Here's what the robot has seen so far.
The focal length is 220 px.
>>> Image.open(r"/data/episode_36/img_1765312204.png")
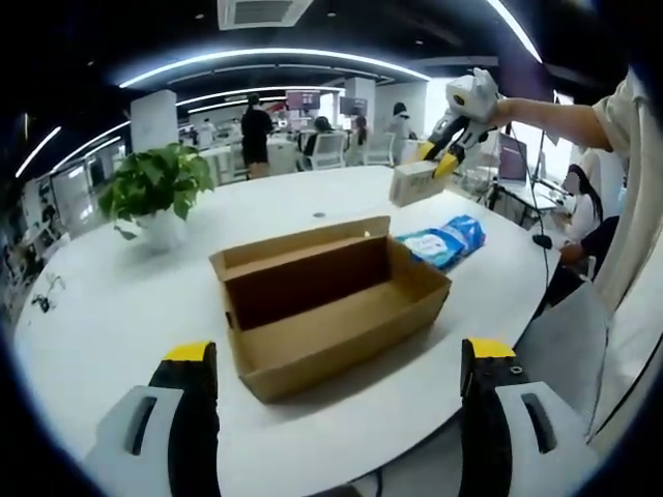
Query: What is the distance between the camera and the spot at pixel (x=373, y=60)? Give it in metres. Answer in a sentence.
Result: The spot at pixel (x=373, y=60) sits 3.467 m from the camera.
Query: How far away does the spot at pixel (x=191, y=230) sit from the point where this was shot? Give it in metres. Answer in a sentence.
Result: The scene depth at the spot at pixel (x=191, y=230) is 0.582 m.
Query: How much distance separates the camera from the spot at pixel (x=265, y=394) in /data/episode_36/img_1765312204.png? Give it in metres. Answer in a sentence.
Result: Judging by eye, the spot at pixel (x=265, y=394) in /data/episode_36/img_1765312204.png is 0.195 m from the camera.
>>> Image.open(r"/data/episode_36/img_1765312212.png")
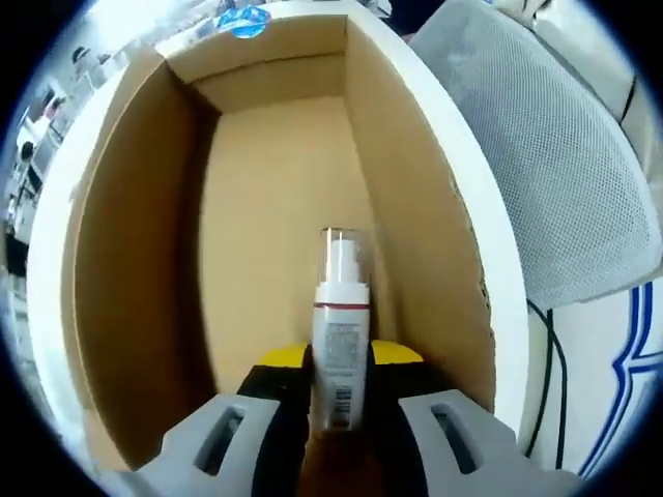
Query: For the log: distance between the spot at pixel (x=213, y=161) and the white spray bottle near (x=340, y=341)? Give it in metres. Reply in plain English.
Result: Straight-line distance, the spot at pixel (x=213, y=161) to the white spray bottle near (x=340, y=341): 0.165 m.
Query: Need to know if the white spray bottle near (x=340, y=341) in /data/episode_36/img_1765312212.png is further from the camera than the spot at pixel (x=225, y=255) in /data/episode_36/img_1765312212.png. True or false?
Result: false
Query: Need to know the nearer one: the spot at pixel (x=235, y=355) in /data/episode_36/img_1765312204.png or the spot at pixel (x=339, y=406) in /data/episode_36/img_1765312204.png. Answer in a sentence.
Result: Between the spot at pixel (x=235, y=355) in /data/episode_36/img_1765312204.png and the spot at pixel (x=339, y=406) in /data/episode_36/img_1765312204.png, the one closer to the camera is the spot at pixel (x=235, y=355) in /data/episode_36/img_1765312204.png.
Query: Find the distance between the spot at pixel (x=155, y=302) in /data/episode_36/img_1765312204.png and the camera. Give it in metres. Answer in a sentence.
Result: Looking through the camera, the spot at pixel (x=155, y=302) in /data/episode_36/img_1765312204.png is about 0.323 m away.
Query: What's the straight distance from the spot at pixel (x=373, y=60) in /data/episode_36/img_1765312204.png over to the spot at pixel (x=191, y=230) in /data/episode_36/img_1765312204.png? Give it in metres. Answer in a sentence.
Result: The 3D distance between the spot at pixel (x=373, y=60) in /data/episode_36/img_1765312204.png and the spot at pixel (x=191, y=230) in /data/episode_36/img_1765312204.png comes to 5.101 m.
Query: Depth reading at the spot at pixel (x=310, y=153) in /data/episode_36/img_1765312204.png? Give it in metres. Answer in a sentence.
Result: The spot at pixel (x=310, y=153) in /data/episode_36/img_1765312204.png sits 2.609 m from the camera.
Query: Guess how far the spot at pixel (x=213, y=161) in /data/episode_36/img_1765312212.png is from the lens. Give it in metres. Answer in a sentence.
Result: The spot at pixel (x=213, y=161) in /data/episode_36/img_1765312212.png is at a depth of 0.150 m.
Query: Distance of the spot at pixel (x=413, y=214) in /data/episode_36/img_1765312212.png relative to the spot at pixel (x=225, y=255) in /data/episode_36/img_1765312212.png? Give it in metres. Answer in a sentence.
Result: The real-world distance between the spot at pixel (x=225, y=255) in /data/episode_36/img_1765312212.png and the spot at pixel (x=413, y=214) in /data/episode_36/img_1765312212.png is approximately 0.118 m.
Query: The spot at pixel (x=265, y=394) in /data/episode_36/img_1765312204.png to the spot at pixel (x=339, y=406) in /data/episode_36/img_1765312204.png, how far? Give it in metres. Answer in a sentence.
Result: Between the spot at pixel (x=265, y=394) in /data/episode_36/img_1765312204.png and the spot at pixel (x=339, y=406) in /data/episode_36/img_1765312204.png, the distance is 0.091 m.
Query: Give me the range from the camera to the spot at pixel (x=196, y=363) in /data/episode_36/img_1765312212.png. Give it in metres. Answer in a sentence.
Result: The z-distance from the camera to the spot at pixel (x=196, y=363) in /data/episode_36/img_1765312212.png is 0.110 m.
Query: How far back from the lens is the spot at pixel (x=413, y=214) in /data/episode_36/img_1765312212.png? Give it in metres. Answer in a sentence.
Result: The spot at pixel (x=413, y=214) in /data/episode_36/img_1765312212.png is at a depth of 0.087 m.
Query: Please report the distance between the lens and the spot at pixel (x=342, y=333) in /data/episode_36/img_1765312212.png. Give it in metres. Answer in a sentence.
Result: From the lens, the spot at pixel (x=342, y=333) in /data/episode_36/img_1765312212.png is about 0.098 m away.
